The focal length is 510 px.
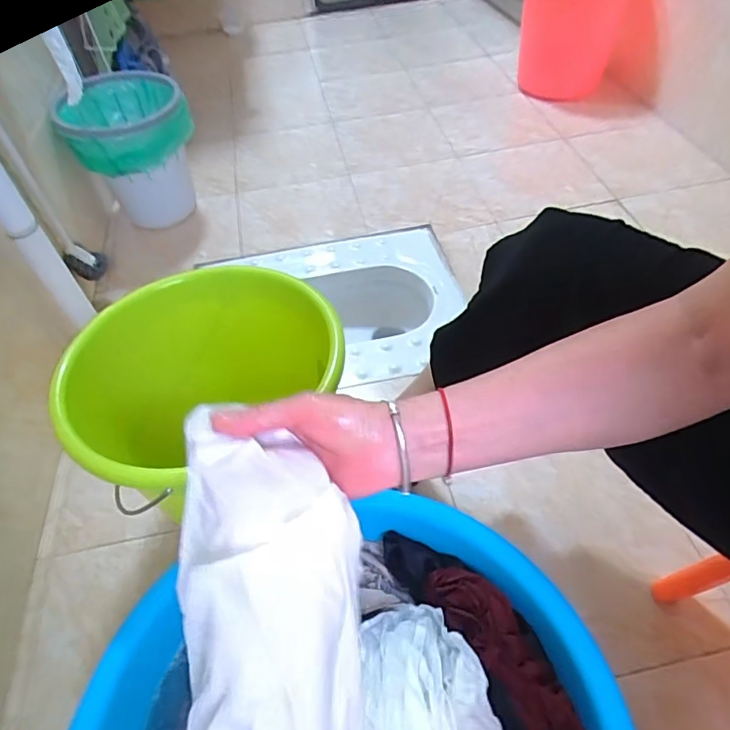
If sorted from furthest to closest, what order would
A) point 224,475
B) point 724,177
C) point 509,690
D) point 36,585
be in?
1. point 724,177
2. point 36,585
3. point 509,690
4. point 224,475

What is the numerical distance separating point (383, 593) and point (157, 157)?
0.984 metres

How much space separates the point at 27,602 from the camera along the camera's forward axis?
708mm

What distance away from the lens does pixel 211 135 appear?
1.426m

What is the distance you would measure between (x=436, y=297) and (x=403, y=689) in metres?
0.793

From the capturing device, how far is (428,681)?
17.68 inches

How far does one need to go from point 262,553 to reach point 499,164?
4.298 feet

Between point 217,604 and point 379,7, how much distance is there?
254.7 centimetres

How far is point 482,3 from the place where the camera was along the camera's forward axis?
2142mm

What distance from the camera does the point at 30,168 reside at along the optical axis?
2.998 ft

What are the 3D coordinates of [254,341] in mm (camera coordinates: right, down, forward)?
(-161, -34, 737)

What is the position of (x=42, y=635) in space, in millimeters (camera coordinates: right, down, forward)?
(-430, 361, 676)

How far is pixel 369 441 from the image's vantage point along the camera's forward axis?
0.333 metres

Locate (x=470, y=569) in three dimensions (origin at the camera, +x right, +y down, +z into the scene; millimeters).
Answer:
(117, 227, 563)

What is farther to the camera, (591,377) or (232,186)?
(232,186)

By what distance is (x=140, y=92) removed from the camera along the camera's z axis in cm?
114.3

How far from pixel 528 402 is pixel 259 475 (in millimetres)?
177

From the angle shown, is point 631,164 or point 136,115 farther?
point 631,164

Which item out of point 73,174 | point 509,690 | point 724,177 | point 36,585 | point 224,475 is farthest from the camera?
point 724,177

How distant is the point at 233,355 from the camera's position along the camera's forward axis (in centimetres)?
74.2

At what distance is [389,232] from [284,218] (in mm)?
261

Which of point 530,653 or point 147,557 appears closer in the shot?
point 530,653

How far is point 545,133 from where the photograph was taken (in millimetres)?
1442
